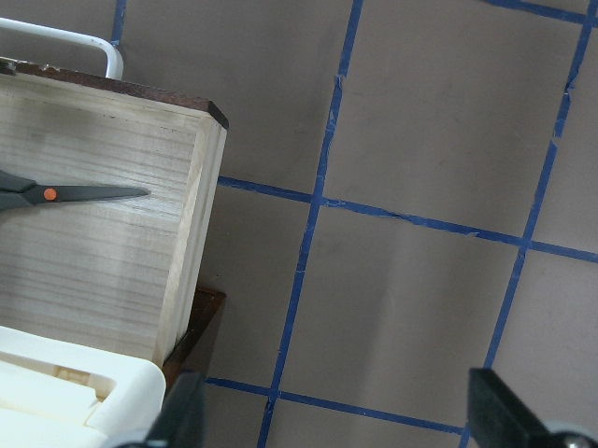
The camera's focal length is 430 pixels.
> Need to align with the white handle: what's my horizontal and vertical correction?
Left by 15.8 centimetres, up by 16.6 centimetres.
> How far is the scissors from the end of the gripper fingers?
Around 33.7 centimetres.
